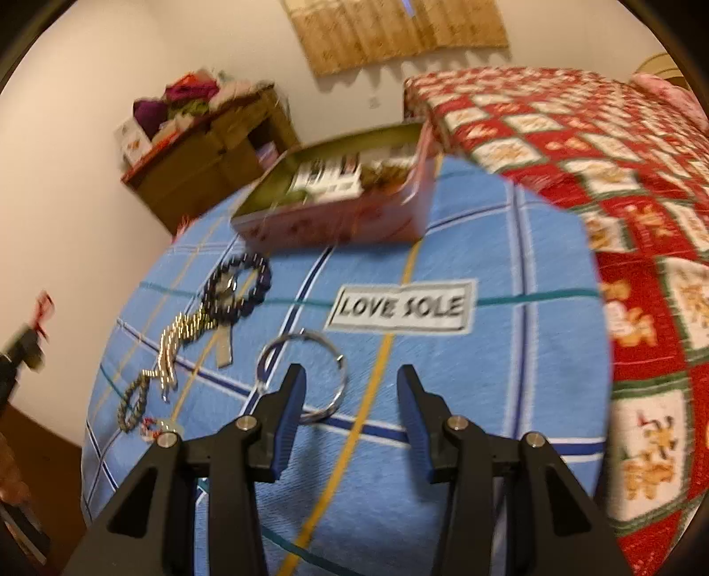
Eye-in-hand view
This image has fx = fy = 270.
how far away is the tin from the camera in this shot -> 21.2cm.
